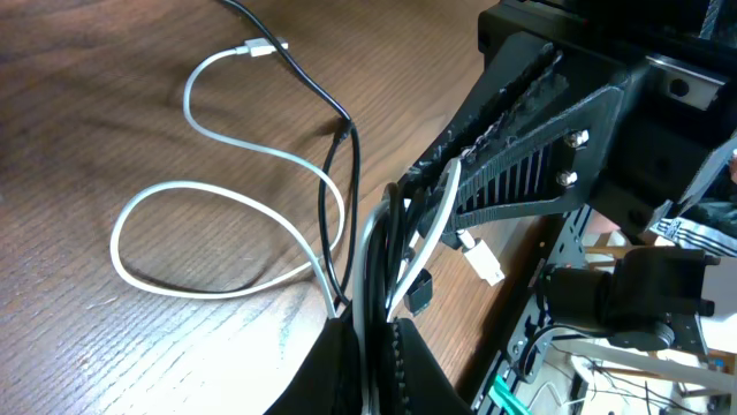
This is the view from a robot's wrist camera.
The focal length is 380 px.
| the point at (x=641, y=393) camera distance | 264.1 cm. |
| the point at (x=392, y=239) depth (from camera) | 10.9 cm. |
| direct distance the point at (x=160, y=141)–the point at (x=641, y=393) | 345.7 cm. |
| the point at (x=160, y=141) depth | 21.8 cm. |
| real distance the point at (x=156, y=165) to the point at (x=392, y=239) | 17.2 cm. |
